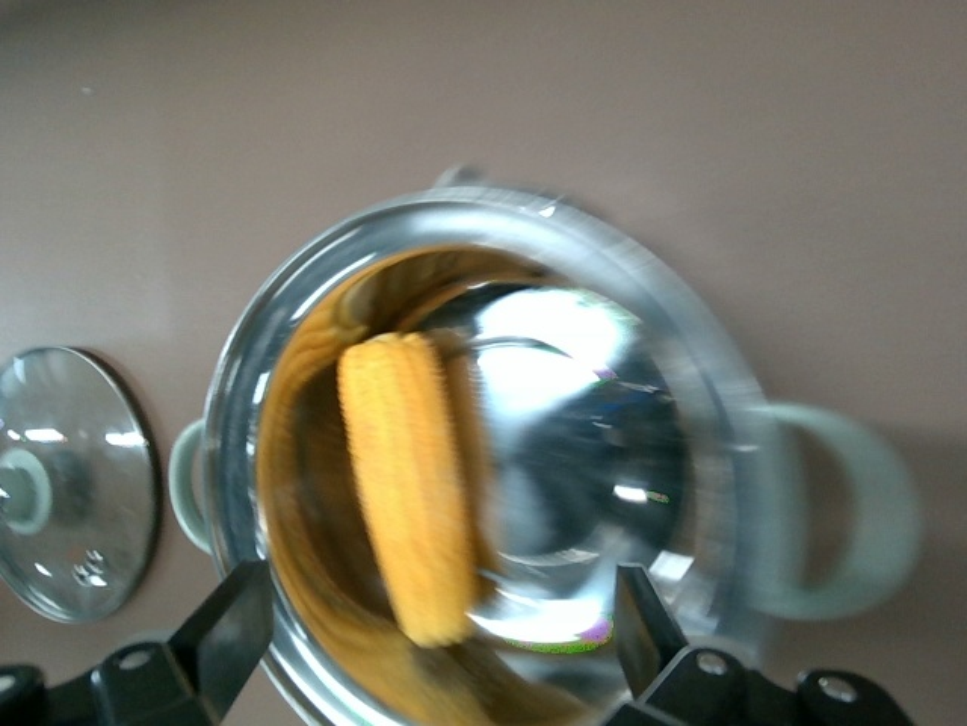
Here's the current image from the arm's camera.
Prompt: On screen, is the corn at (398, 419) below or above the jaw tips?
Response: above

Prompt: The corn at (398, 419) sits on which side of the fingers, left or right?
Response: left

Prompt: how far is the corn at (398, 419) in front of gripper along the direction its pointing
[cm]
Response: 11.7

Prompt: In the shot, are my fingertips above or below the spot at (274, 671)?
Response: above

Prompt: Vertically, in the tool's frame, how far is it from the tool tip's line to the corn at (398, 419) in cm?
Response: up: 2.1

